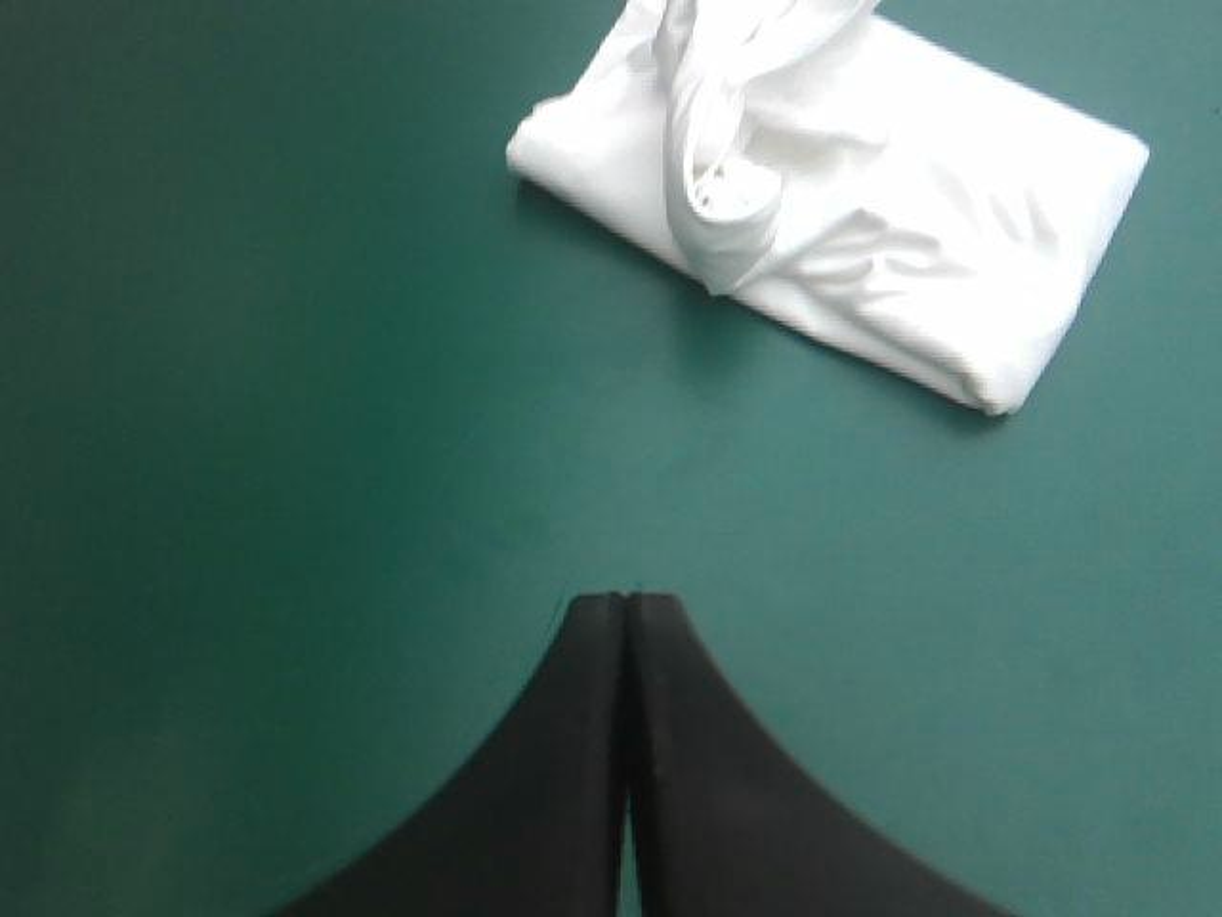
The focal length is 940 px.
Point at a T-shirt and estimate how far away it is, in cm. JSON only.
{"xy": [898, 247], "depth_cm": 43.1}
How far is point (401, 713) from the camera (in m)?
0.398
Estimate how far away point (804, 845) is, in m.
0.068
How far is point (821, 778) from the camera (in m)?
0.375
